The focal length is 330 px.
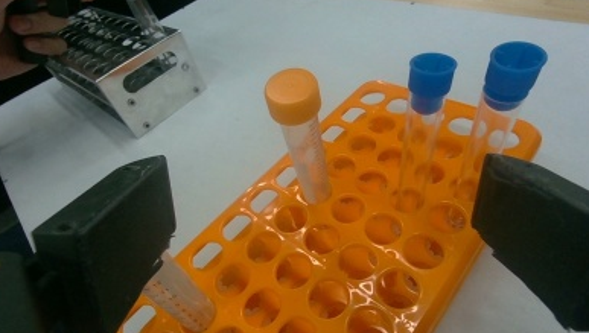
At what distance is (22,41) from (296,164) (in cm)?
36.2

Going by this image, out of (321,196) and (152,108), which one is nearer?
(321,196)

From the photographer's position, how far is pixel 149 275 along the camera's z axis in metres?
0.082

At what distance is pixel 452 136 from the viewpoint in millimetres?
198

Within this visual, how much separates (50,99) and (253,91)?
31.6 cm

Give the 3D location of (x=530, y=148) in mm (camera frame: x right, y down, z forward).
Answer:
(131, -10, 181)

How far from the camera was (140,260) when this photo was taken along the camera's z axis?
0.077 meters

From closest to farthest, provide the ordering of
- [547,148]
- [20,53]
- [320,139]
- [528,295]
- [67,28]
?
[320,139], [528,295], [547,148], [20,53], [67,28]

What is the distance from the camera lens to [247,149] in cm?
30.8

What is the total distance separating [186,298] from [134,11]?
31.7 cm

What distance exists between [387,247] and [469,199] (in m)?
0.050

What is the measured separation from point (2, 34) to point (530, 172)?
1.506 ft

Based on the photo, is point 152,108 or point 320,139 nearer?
point 320,139

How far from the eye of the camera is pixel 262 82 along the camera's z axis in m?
0.381

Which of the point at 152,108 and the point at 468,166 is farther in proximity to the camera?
the point at 152,108

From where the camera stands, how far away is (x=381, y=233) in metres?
0.172

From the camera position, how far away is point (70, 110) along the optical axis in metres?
0.438

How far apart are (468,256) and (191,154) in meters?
0.255

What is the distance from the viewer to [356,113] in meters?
0.271

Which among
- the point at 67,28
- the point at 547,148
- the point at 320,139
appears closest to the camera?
the point at 320,139

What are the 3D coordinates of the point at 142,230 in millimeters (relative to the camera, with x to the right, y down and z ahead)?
(-36, 15, 78)

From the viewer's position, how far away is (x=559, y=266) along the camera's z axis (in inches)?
2.63

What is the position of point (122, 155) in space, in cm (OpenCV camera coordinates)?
(-17.8, -1.1, 34.5)
